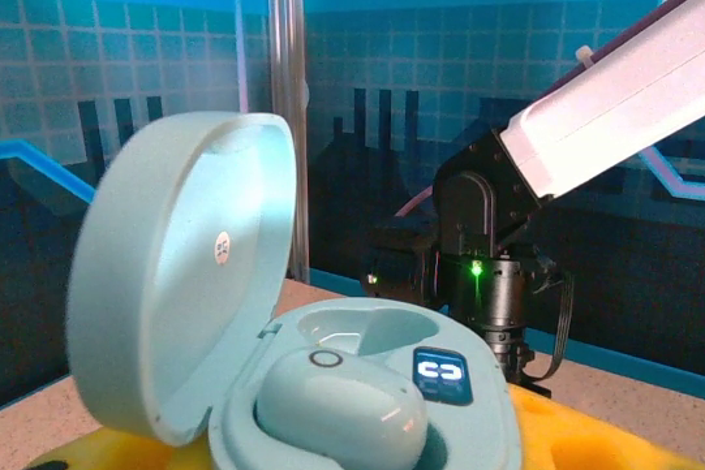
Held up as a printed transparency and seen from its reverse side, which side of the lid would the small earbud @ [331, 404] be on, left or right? left
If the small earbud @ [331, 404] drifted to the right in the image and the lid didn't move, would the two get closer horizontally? no
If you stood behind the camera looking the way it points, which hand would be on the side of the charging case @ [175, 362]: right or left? left
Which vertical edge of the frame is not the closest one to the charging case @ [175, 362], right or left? right
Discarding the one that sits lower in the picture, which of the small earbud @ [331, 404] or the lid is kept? the lid
